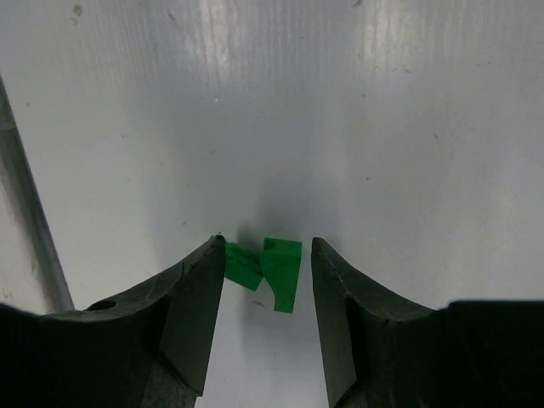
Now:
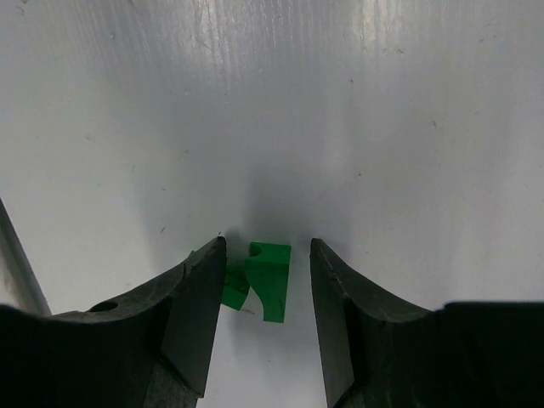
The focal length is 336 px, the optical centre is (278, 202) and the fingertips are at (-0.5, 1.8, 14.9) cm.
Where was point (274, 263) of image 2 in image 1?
[286, 255]
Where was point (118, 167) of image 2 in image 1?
[148, 164]
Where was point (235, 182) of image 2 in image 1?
[252, 181]
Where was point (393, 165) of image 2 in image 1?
[397, 172]
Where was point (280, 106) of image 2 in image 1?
[299, 115]
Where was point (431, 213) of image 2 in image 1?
[431, 216]
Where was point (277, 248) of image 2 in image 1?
[288, 244]
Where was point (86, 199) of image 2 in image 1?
[116, 192]
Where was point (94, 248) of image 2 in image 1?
[119, 238]
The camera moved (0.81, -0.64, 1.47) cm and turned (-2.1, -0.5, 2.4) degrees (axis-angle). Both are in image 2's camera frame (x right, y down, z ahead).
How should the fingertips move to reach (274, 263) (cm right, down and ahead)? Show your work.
In image 1: (286, 255)
Lens distortion: small
Corrected for the turn = (286, 255) rotated by (2.1, 0.5, -2.4) degrees = (291, 242)
Parallax in y = 242 - 263 = -21 px
Pixels from centre = 242 - 202 = 40 px
Depth = (focal length × move down - pixels from centre × move ahead) / parallax = (336 × (-0.64) - 40 × 1.47) / (-21) = (-215.04 - 58.8) / (-21) = -273.84 / (-21) = 13.0 cm
Right of the camera = (x - centre x) × depth / focal length = (274 - 278) × 13.0 / 336 = -0.2 cm
Down from the camera = (y - centre y) × depth / focal length = (263 - 202) × 13.0 / 336 = 2.4 cm
Offset = (right, down, depth) - fingertips = (-0.2, 2.4, 13.0) - (-0.5, 1.8, 14.9) = (0.3, 0.6, -1.9) cm
Is that point where the fingertips would close? maybe
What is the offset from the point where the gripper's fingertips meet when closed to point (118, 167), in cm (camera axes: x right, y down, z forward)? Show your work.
In image 1: (148, 164)
Lens distortion: small
Corrected for the turn = (148, 164) rotated by (2.1, 0.5, -2.4) degrees = (149, 157)
Parallax in x = 149 - 118 = 31 px
Pixels from centre = 149 - 278 = -129 px
Depth = (focal length × move right - pixels from centre × move ahead) / parallax = (336 × 0.81 - (-129) × 1.47) / 31 = (272.16 - (-189.63)) / 31 = 461.79 / 31 = 14.9 cm
Right of the camera = (x - centre x) × depth / focal length = (118 - 278) × 14.9 / 336 = -7.1 cm
Down from the camera = (y - centre y) × depth / focal length = (167 - 202) × 14.9 / 336 = -1.6 cm
Offset = (right, down, depth) - fingertips = (-7.1, -1.6, 14.9) - (-0.5, 1.8, 14.9) = (-6.6, -3.4, 0.0) cm
Is that point where the fingertips would close? no
